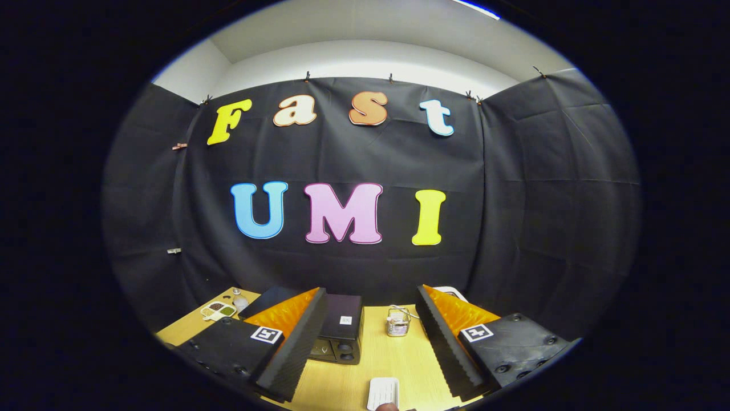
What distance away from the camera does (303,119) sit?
80.8cm

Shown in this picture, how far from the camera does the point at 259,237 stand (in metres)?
0.819

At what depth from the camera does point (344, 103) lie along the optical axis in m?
0.831

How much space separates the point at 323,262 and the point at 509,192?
1083 millimetres

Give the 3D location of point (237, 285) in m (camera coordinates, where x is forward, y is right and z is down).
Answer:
(0.790, -0.764, 0.473)

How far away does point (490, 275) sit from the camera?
873 millimetres

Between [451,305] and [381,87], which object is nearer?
[451,305]

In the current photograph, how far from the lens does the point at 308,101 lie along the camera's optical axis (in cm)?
80.4

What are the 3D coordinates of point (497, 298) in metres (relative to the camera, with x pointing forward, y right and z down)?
(0.801, 0.749, 0.577)

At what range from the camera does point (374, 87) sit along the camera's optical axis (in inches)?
33.60

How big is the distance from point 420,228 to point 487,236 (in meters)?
0.426

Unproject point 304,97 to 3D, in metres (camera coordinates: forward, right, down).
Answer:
(0.799, -0.370, -0.734)

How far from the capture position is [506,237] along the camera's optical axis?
83.0 centimetres

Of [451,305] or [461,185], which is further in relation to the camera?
[461,185]

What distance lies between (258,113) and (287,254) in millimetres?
917

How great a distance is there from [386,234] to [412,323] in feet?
1.551

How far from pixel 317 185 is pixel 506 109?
1279 millimetres

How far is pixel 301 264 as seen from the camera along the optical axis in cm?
84.3

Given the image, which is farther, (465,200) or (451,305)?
(465,200)

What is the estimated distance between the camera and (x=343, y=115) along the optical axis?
2.742ft

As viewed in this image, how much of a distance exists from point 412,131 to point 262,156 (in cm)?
80.1
